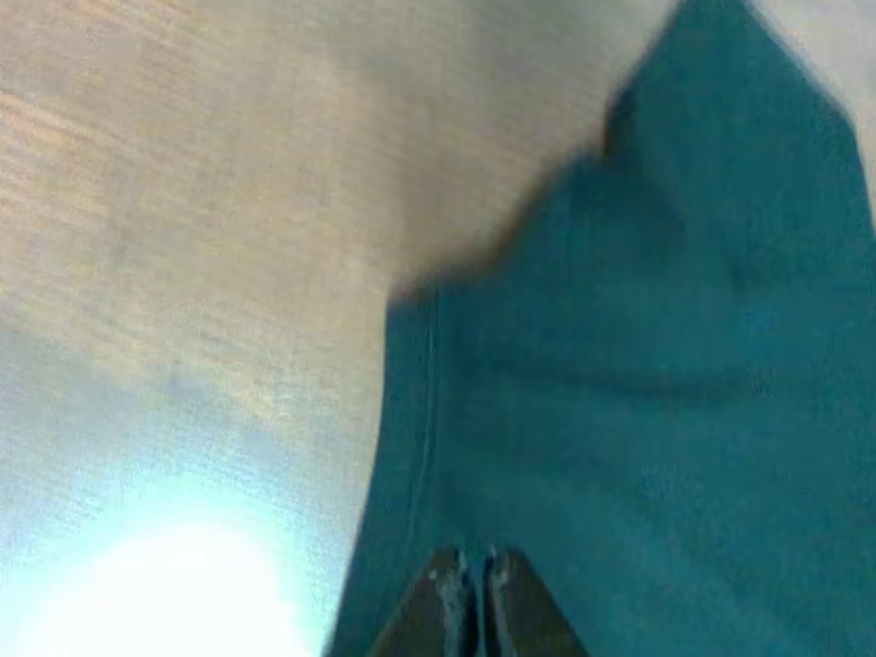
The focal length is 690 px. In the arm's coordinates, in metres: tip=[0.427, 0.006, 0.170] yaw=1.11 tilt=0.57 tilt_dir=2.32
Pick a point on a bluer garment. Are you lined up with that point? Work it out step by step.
Bluer garment: at (807, 474)
Where the gripper would land: (372, 457)
Gap right in the image ≈ 0.197 m
Gap up in the image ≈ -0.010 m
Image right, in the arm's axes = (cos(yaw), sin(yaw)) = (cos(1.11), sin(1.11)) = (0.445, 0.896)
Image up, in the arm's axes = (-sin(yaw), cos(yaw)) = (-0.896, 0.445)
Move = gap right · image right + gap up · image up = 0.197 · (0.445, 0.896) + (-0.010) · (-0.896, 0.445) = (0.097, 0.172) m
Goal = tip + move = (0.427, 0.006) + (0.097, 0.172) = (0.524, 0.178) m
Distance to move = √(0.097² + 0.172²) = 0.197 m
Lined up (within 0.02 m)? 0.197 ≥ 0.02, so no
